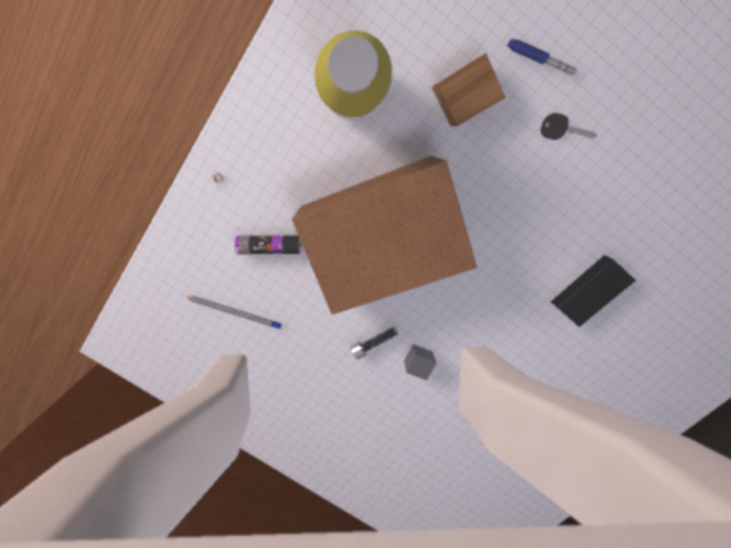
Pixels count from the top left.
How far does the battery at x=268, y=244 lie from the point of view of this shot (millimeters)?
419 mm
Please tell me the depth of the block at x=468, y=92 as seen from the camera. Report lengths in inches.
14.6 in
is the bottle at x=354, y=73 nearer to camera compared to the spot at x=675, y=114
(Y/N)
Y
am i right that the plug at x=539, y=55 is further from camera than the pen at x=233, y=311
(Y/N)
N
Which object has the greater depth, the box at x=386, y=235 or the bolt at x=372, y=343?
the bolt
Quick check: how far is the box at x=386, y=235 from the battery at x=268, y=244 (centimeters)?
13.2 cm
